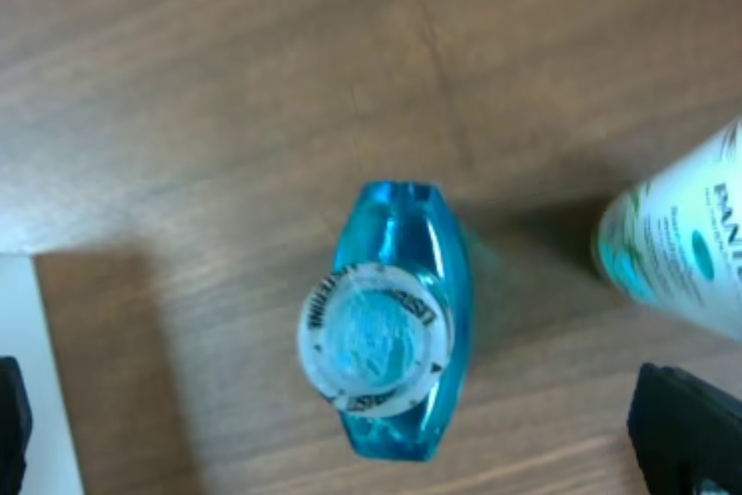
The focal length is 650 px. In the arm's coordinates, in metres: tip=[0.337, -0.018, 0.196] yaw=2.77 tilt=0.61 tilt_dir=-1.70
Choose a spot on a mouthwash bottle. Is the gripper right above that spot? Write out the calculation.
Mouthwash bottle: pixel (383, 324)
Where the gripper would land: (374, 357)
Error right in the image ≈ 0.002 m
Error up in the image ≈ 0.006 m
Image right, in the arm's axes = (cos(yaw), sin(yaw)) = (cos(2.77), sin(2.77)) = (-0.932, 0.363)
Image up, in the arm's axes = (-sin(yaw), cos(yaw)) = (-0.363, -0.932)
Move = error right × image right + error up × image up = 0.002 × (-0.932, 0.363) + 0.006 × (-0.363, -0.932) = (-0.004, -0.005) m
Goal = tip + move = (0.337, -0.018) + (-0.004, -0.005) = (0.333, -0.023) m
Length of the move = √((-0.004)² + (-0.005)²) = 0.006 m
Lined up (within 0.02 m)? 0.006 < 0.02, so yes
